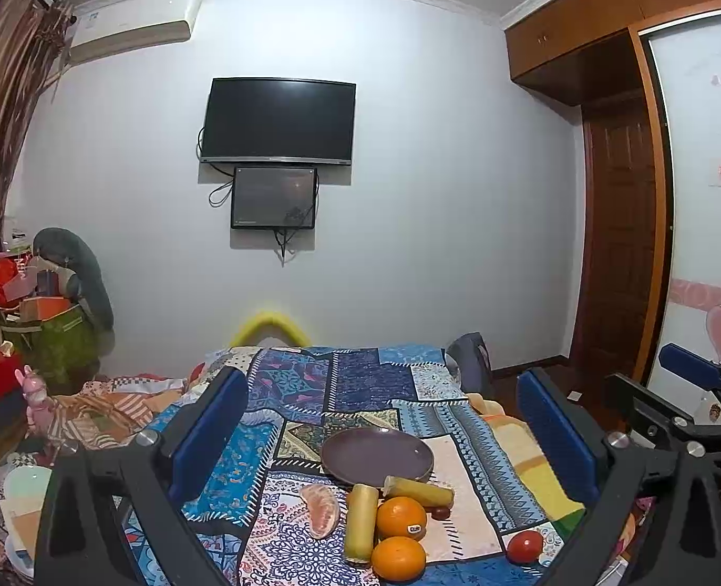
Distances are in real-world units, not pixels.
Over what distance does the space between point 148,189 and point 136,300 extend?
1.823ft

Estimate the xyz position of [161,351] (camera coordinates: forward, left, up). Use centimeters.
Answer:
(145.0, 104.9, -31.5)

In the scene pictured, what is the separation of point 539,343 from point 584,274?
0.619m

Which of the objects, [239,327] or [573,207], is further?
[573,207]

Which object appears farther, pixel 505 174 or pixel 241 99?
pixel 505 174

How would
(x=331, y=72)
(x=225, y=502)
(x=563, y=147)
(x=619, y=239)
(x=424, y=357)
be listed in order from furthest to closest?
(x=563, y=147)
(x=619, y=239)
(x=331, y=72)
(x=424, y=357)
(x=225, y=502)

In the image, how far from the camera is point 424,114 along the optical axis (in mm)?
1560

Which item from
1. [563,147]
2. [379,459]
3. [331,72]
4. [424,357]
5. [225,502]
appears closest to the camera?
[225,502]

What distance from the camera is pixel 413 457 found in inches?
20.62

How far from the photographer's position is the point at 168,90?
3.968 ft

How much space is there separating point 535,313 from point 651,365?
1.083m

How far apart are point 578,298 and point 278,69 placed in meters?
2.470

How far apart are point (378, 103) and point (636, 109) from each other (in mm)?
1736

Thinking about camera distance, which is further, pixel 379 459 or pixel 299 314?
pixel 299 314

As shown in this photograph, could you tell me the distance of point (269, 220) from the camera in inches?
55.61

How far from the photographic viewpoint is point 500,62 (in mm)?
1594

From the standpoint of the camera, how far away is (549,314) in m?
2.055

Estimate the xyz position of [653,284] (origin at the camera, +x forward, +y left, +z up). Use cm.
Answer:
(91.8, -120.0, 1.6)

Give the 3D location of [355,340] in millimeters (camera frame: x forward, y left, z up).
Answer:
(1702, 28, -250)

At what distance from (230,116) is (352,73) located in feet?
2.234

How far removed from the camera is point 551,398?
85mm

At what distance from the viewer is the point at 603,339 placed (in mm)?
1762

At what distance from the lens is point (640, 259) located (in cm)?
145.2
